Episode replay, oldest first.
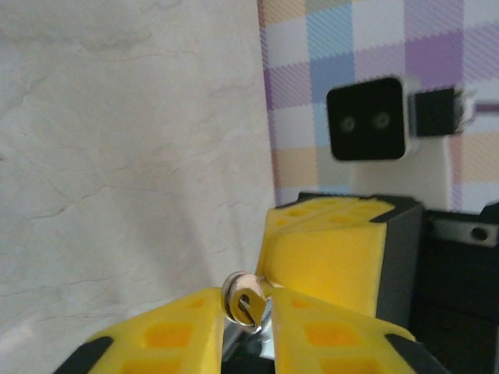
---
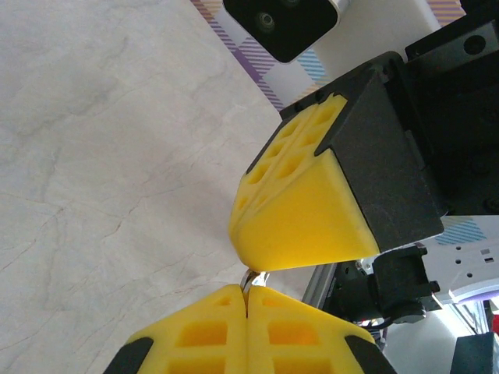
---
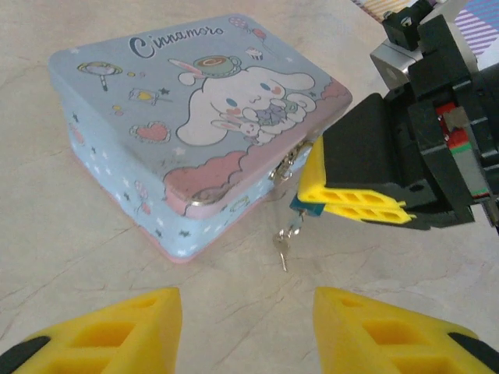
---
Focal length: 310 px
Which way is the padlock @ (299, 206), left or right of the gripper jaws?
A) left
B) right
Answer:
B
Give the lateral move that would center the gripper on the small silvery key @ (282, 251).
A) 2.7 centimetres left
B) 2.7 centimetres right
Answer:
B
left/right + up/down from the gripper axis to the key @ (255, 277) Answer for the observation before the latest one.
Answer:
0.2 centimetres right, then 0.6 centimetres up
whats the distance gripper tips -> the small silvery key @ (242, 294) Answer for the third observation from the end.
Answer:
0.9 centimetres
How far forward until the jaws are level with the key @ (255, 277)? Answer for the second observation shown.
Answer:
0.5 centimetres
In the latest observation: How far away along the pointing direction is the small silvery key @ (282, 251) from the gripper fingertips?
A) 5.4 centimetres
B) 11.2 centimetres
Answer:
B
